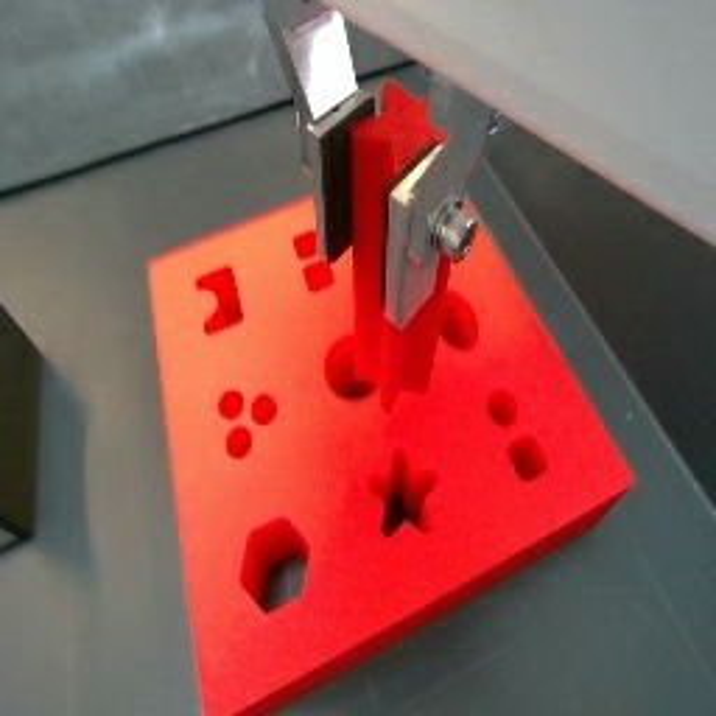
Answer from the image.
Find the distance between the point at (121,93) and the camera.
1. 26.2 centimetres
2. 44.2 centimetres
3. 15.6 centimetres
2. 44.2 centimetres
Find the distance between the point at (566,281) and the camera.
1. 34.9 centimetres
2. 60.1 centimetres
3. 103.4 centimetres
1. 34.9 centimetres
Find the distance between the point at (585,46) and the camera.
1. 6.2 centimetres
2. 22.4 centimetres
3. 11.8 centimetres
1. 6.2 centimetres
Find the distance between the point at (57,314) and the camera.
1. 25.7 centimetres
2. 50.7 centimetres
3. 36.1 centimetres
3. 36.1 centimetres
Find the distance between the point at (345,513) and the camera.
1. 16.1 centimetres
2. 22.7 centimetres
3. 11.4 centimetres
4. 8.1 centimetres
2. 22.7 centimetres
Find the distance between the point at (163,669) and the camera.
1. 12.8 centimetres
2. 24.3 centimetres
2. 24.3 centimetres
